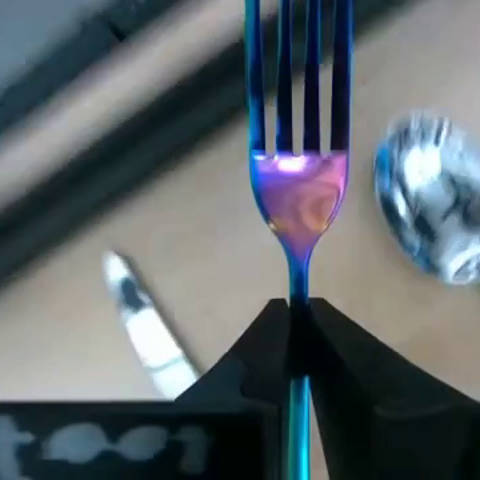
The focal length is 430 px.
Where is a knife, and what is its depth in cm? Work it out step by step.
Location: (143, 327)
Opposite edges: (127, 333), (159, 313)
Apparent size = √((159 - 127)² + (333 - 313)²) = 38 px
True size ≈ 1.5 cm
Depth = focal length · true size / apparent size = 430 · 1.5 / 38 = 17.0 cm
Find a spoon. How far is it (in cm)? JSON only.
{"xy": [446, 212], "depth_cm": 13.1}
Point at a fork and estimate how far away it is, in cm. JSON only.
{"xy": [298, 159], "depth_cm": 9.6}
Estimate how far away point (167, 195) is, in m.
0.16
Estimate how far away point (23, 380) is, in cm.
16.6
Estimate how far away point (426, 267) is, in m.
0.14
